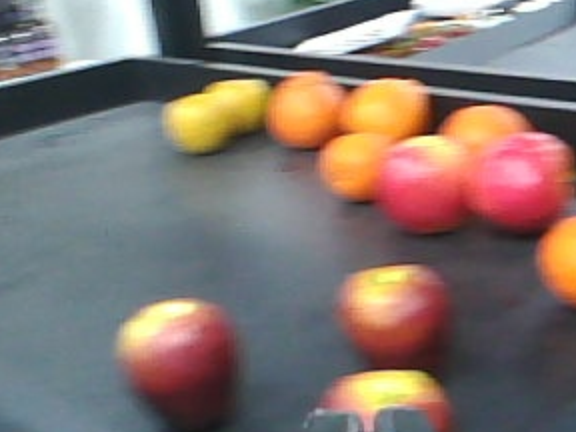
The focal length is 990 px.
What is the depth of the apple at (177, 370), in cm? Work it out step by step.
Real span ≈ 8.5 cm
Endpoints: (177, 299), (177, 429)
Span in pixels = 429 − 299 = 130 px
Distance = focal length × real span ÷ span in pixels = 990 × 8.5 ÷ 130 = 64.7 cm
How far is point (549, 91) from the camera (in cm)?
121.4
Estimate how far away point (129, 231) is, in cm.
104.6
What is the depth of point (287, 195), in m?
1.114
